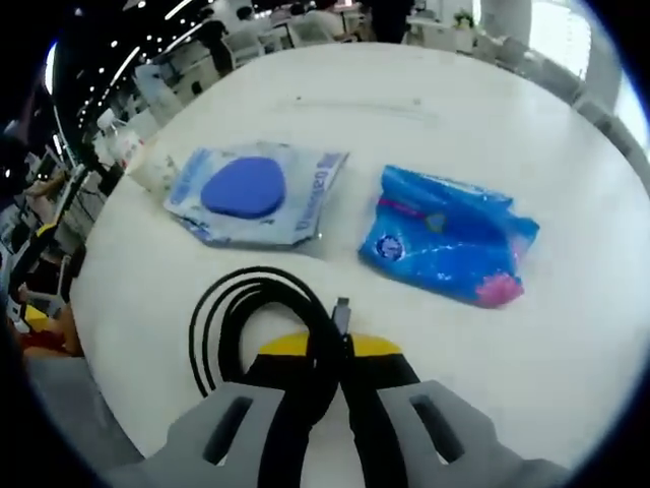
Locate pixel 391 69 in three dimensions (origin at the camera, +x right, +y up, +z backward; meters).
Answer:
(0.136, 0.374, -0.348)

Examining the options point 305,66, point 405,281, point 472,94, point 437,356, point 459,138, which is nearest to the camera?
point 437,356

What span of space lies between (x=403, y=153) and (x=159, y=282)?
30.0 centimetres

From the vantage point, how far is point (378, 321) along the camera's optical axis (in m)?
0.13

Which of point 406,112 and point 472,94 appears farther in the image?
point 472,94

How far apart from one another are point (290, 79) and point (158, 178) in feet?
1.18

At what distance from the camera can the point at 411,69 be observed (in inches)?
13.51

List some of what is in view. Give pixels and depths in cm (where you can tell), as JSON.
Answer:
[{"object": "pouch", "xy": [253, 192], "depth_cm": 19.7}, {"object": "cable", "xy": [238, 305]}]

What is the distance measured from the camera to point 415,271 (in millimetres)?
138

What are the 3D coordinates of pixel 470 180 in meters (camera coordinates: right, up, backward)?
(0.141, 0.060, -0.176)

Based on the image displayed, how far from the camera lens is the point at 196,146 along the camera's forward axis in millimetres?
305

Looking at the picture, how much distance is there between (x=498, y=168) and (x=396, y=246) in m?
0.17

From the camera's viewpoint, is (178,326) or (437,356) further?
(178,326)

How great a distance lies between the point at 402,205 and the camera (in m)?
0.14

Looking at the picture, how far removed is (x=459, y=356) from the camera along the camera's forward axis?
11.0cm

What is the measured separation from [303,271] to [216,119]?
39.3cm

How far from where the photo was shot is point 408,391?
0.06 meters

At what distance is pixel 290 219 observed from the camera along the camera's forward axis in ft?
0.58
